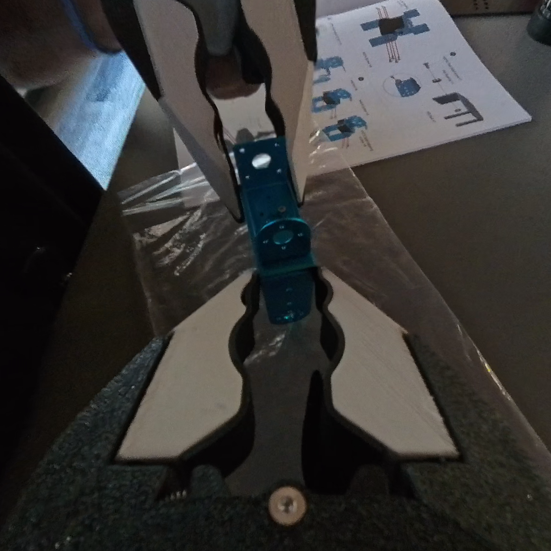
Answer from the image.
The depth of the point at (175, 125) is 15.9 cm.
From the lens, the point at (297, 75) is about 15.7 cm away.
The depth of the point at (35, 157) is 23.8 cm.
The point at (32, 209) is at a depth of 22.5 cm.
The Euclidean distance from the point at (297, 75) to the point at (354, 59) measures 21.1 cm.
